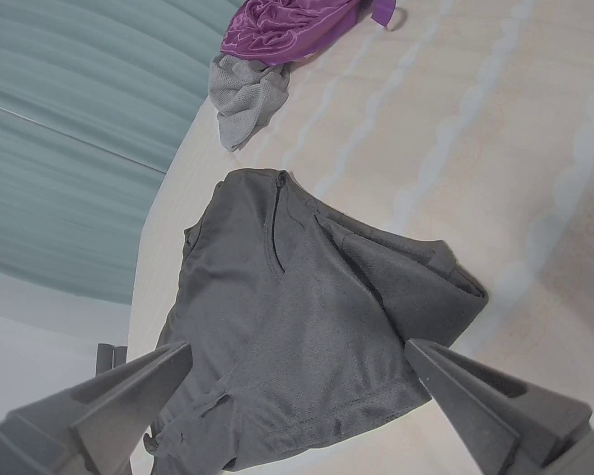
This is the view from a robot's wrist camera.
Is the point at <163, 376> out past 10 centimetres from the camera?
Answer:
no
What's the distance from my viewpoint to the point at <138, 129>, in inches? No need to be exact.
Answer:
49 inches
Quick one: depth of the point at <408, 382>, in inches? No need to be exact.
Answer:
4 inches
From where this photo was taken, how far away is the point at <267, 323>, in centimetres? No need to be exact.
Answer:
19 centimetres
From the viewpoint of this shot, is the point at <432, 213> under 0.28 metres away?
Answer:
yes
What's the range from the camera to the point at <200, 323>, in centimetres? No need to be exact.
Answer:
30 centimetres
